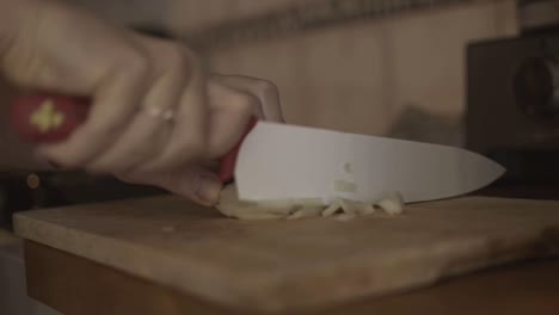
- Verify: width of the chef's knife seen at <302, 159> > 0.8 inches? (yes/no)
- yes
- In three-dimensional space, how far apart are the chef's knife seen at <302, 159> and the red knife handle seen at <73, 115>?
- approximately 7.1 inches
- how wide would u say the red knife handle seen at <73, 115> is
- approximately 1.0 inches
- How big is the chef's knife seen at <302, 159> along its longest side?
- approximately 12.7 inches
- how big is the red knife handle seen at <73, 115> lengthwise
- approximately 5.0 inches
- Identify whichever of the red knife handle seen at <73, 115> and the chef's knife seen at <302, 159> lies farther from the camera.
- the chef's knife
